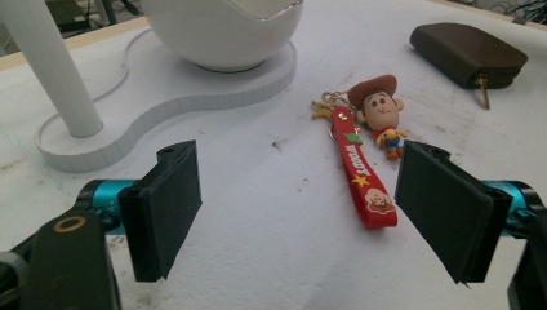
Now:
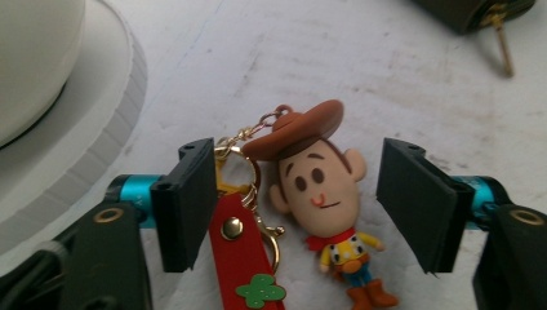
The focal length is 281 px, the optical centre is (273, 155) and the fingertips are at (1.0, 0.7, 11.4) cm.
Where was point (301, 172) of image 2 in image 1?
[375, 99]
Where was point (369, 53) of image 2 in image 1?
[411, 84]
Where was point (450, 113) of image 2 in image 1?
[451, 114]
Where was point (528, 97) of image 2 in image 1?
[495, 118]
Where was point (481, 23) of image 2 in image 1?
[474, 83]
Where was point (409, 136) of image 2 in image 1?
[426, 117]
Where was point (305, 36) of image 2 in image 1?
[378, 71]
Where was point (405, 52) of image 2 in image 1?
[431, 88]
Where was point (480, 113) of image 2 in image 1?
[467, 117]
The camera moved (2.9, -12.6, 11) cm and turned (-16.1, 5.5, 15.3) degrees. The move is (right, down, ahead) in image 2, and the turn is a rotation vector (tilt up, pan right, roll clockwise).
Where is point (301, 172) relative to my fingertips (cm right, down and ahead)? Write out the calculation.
In image 1: (375, 99)
Lens distortion: small
With the camera's turn undone = (375, 99) rotated by (16.1, -5.5, -15.3) degrees = (325, -11)
Shift in y = -11 - 172 = -183 px
Pixels from centre = -11 - 155 = -166 px
Depth = (focal length * move down - pixels from centre * move ahead) / shift = (281 * (-12.6) - (-166) * 11) / (-183) = (-3540.6 - (-1826)) / (-183) = -1714.6 / (-183) = 9.4 cm
Right of the camera = (x - centre x) * depth / focal length = (301 - 273) * 9.4 / 281 = 0.9 cm
Down from the camera = (y - centre y) * depth / focal length = (172 - 155) * 9.4 / 281 = 0.6 cm
Offset = (right, down, depth) - fingertips = (0.9, 0.6, 9.4) - (1.0, 0.7, 11.4) = (-0.1, -0.1, -2.0) cm
Would closing now pinch that exact spot? yes
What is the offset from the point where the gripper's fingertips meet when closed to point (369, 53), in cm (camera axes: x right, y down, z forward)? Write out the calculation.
In image 1: (411, 84)
Lens distortion: small
With the camera's turn undone = (411, 84) rotated by (16.1, -5.5, -15.3) degrees = (359, -39)
Shift in y = -39 - 53 = -92 px
Pixels from centre = -39 - 155 = -194 px
Depth = (focal length * move down - pixels from centre * move ahead) / shift = (281 * (-12.6) - (-194) * 11) / (-92) = (-3540.6 - (-2134)) / (-92) = -1406.6 / (-92) = 15.3 cm
Right of the camera = (x - centre x) * depth / focal length = (369 - 273) * 15.3 / 281 = 5.2 cm
Down from the camera = (y - centre y) * depth / focal length = (53 - 155) * 15.3 / 281 = -5.6 cm
Offset = (right, down, depth) - fingertips = (5.2, -5.6, 15.3) - (1.0, 0.7, 11.4) = (4.2, -6.3, 3.9) cm
Would closing now pinch that exact spot? no
